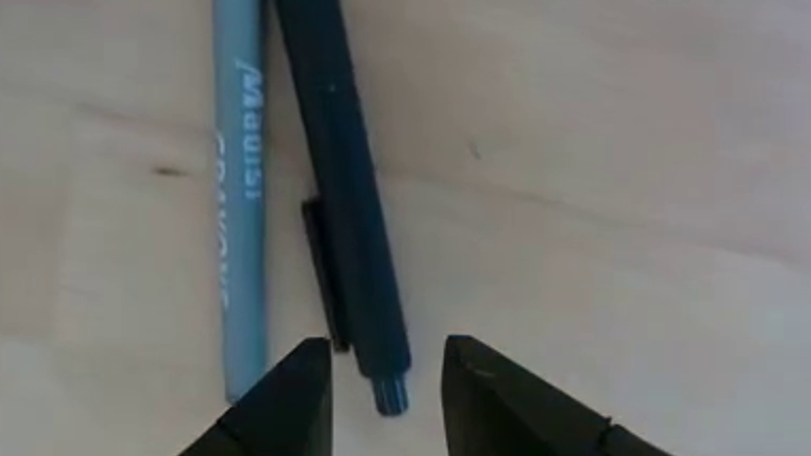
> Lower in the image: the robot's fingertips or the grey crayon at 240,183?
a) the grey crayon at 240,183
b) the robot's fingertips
b
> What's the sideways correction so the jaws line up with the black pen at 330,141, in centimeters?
0.8 cm to the left.
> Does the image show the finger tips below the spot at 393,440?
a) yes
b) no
b
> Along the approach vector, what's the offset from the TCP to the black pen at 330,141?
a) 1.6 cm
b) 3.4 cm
a
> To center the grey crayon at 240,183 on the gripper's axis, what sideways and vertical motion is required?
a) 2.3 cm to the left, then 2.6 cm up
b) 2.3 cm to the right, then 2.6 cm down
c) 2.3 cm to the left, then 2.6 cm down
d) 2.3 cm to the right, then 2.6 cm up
a
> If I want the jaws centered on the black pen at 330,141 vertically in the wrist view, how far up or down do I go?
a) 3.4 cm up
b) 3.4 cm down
a
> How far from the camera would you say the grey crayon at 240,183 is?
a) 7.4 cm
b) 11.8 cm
b
